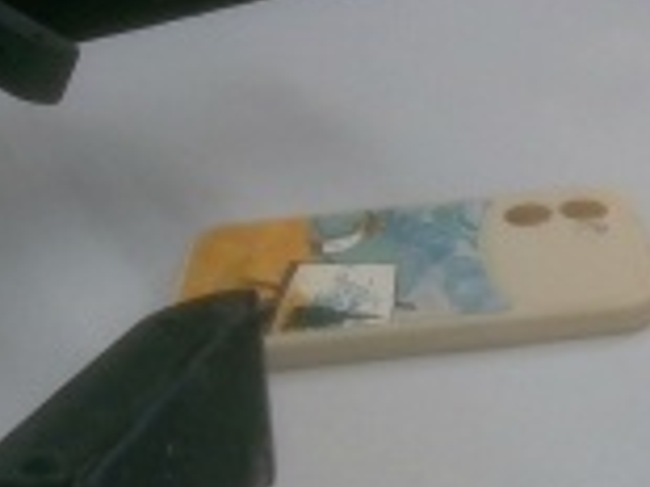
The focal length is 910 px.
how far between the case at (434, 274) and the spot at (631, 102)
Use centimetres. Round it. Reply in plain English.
18 cm or so.
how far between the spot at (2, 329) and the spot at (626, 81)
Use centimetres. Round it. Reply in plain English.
31 cm or so.
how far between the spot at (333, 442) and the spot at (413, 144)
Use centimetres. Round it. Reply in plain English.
19 cm or so.
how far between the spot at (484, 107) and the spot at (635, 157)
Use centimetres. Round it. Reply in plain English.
9 cm or so.
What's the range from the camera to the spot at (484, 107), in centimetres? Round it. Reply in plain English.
I'd say 45 cm.
